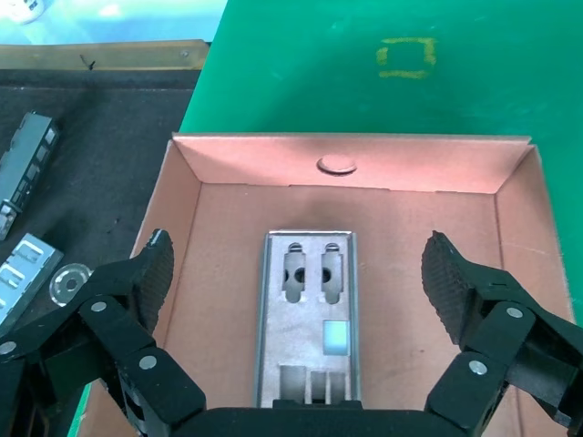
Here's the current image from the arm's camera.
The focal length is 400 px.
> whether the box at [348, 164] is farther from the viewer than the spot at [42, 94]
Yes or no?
No
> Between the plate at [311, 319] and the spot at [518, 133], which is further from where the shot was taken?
The spot at [518, 133]
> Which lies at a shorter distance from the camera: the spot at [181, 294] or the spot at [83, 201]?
The spot at [181, 294]
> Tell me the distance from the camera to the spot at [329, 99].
10.9 in
